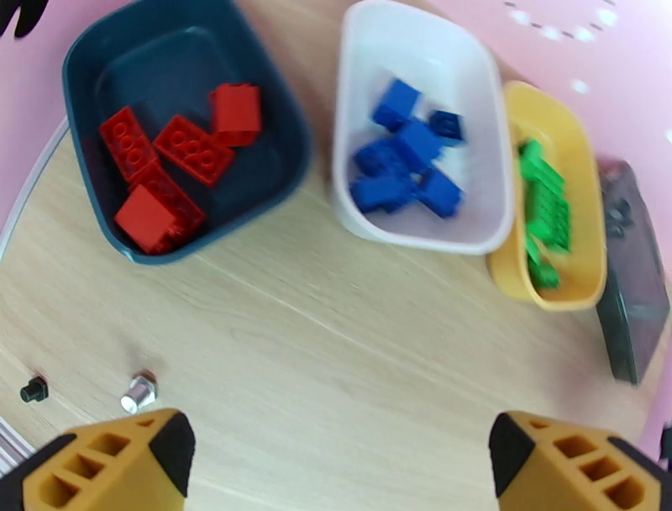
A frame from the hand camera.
the small silver metal cylinder at column 139, row 391 distance from fingertips:
20.8 centimetres
the dark teal-blue plastic tray at column 277, row 100 L-R distance from jaws:
left: 4.8 centimetres
Vertical end effector aim correction toward the white plastic tray at column 471, row 92 (wrist cam):
up
tool-frame up/down offset to the dark teal-blue plastic tray at column 277, row 100:
up: 8.1 centimetres
the yellow plastic tray at column 588, row 235 lateral offset from the fingertips:
right: 30.4 centimetres
